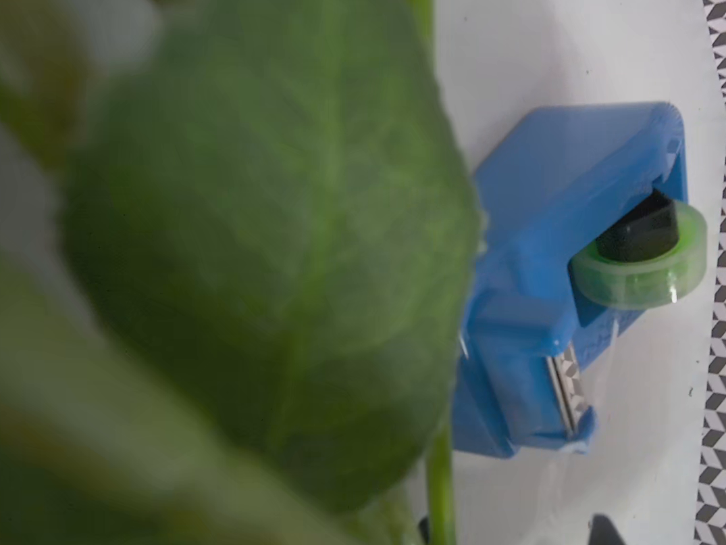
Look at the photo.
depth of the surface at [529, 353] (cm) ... 9.5
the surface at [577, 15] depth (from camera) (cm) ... 18.2
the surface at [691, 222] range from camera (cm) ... 12.4
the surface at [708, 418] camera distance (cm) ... 56.6
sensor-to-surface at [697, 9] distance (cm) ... 36.8
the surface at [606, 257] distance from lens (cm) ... 12.7
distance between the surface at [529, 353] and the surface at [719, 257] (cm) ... 66.5
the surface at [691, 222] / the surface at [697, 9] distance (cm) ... 39.6
